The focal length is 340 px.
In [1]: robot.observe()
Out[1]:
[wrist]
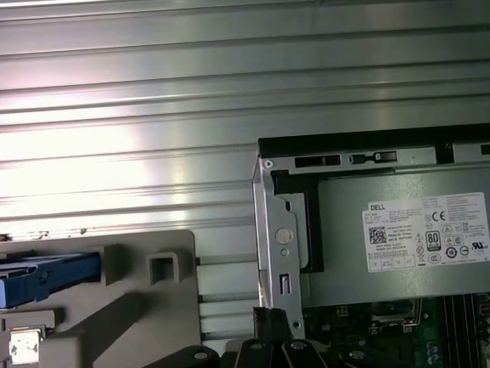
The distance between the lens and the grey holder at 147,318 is 0.346 m.
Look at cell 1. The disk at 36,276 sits 0.219 m from the camera.
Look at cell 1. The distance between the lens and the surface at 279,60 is 0.376 m.
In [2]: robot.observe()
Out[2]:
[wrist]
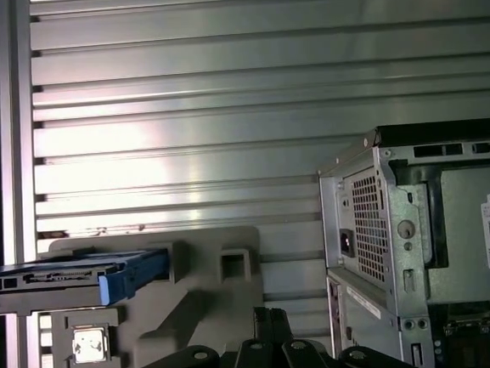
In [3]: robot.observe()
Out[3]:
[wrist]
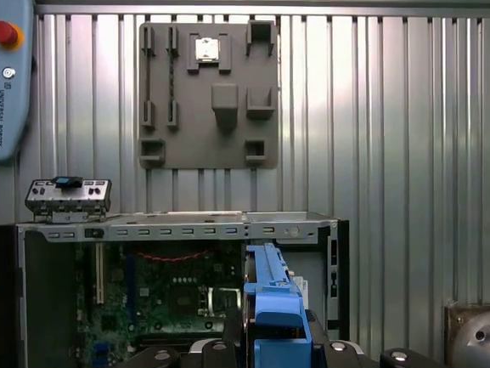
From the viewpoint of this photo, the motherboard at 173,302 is 0.490 m away.
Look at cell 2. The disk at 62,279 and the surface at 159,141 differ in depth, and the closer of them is the disk at 62,279.
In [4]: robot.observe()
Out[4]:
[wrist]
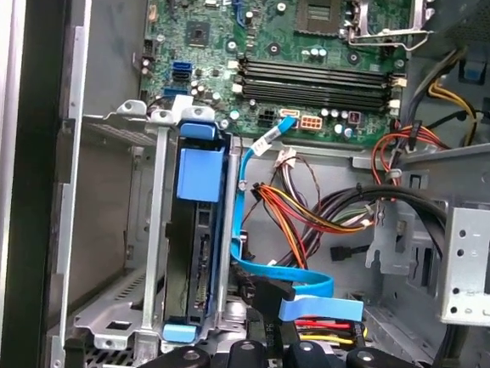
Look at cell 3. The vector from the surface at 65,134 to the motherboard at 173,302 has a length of 0.299 m.
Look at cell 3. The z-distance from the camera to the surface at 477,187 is 0.520 m.
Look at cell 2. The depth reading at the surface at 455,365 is 0.312 m.
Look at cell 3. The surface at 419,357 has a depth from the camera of 0.103 m.
